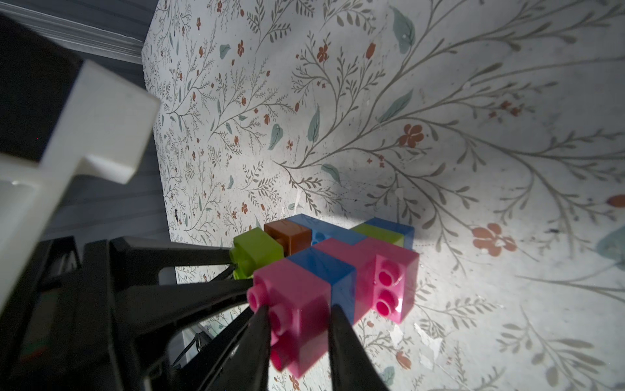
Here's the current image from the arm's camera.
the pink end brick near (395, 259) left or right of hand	right
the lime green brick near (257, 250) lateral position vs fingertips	left by 29 mm
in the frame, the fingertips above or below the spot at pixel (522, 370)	above
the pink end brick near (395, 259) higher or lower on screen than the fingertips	higher
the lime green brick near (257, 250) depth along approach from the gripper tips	42 mm
